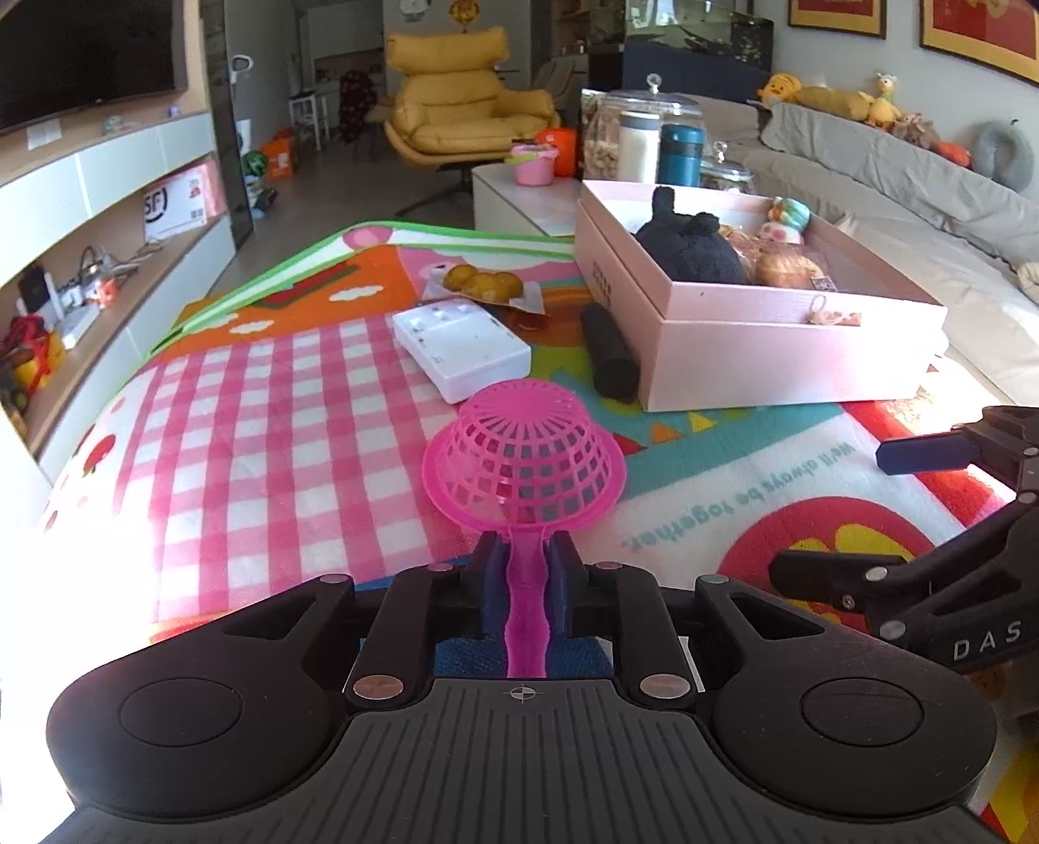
Prompt: Split the photo with one vertical cut so the black plush at (687, 247) and the pink plastic strainer at (525, 467) land in different parts: is the pink plastic strainer at (525, 467) in the right or left part?
A. left B. right
Response: A

Prompt: If the pink plastic strainer at (525, 467) were exchanged with the black plush at (687, 247), would the pink plastic strainer at (525, 467) have to travel leftward in the camera's view?
A. no B. yes
Response: A

Prompt: Sweeping a ruler's edge bottom-to-top across the picture, which object does it meet first, the black plush at (687, 247) or the pink plastic strainer at (525, 467)?
A. the black plush B. the pink plastic strainer
Response: B

Prompt: With equal real widths, which would appear narrower in the image: the pink plastic strainer at (525, 467) or the black cylinder at (615, 379)?
A. the black cylinder B. the pink plastic strainer
Response: A

